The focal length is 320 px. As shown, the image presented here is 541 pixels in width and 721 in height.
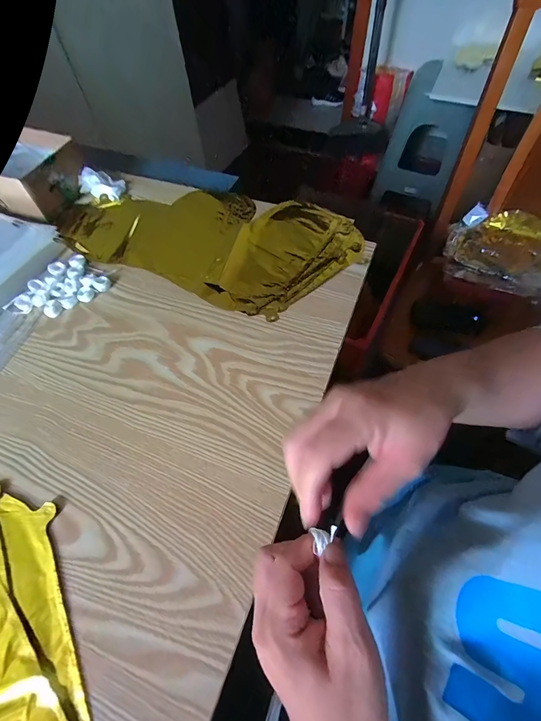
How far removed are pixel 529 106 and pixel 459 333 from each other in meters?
1.706

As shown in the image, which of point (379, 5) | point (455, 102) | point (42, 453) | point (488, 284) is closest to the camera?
point (42, 453)

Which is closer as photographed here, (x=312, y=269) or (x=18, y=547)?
(x=18, y=547)

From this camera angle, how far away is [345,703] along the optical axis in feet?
0.543

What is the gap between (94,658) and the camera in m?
0.246

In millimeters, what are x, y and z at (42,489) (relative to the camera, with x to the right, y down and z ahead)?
(-218, 124, 309)

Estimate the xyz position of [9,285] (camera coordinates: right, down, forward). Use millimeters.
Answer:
(-359, -103, 444)

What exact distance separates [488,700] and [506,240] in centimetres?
93.7

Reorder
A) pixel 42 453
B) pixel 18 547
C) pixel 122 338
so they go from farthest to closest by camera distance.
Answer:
pixel 122 338, pixel 42 453, pixel 18 547

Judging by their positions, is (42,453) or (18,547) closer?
(18,547)

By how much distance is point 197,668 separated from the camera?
0.238 meters

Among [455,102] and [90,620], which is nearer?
[90,620]

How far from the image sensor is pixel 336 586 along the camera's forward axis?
0.616 ft

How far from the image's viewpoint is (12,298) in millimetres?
437

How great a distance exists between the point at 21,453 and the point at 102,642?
0.194 m

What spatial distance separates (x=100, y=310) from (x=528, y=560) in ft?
1.561

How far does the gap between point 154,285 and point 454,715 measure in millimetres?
475

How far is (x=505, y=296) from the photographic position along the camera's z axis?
760 mm

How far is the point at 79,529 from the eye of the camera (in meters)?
0.290

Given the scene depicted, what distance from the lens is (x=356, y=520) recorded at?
7.41 inches

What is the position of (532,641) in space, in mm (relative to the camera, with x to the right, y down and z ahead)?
(139, 150, 172)

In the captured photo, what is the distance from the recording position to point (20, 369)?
1.250 ft

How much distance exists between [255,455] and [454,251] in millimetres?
793
